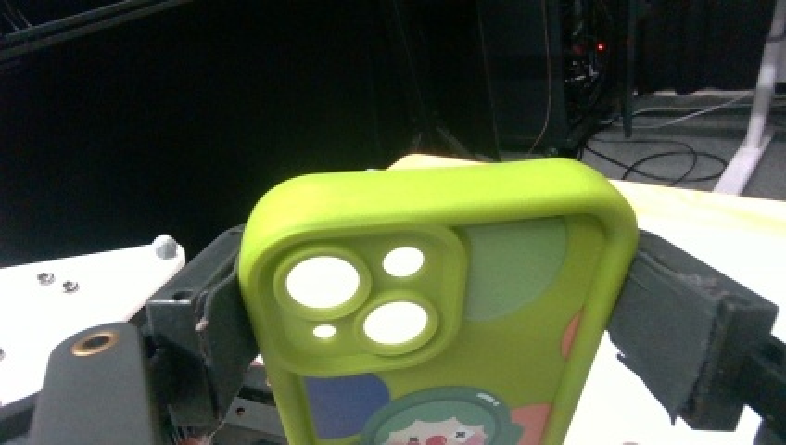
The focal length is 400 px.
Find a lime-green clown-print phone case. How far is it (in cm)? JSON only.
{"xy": [432, 277], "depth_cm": 7.6}
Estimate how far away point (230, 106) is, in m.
1.072
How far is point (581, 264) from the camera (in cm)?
7.9
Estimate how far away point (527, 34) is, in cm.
135.7
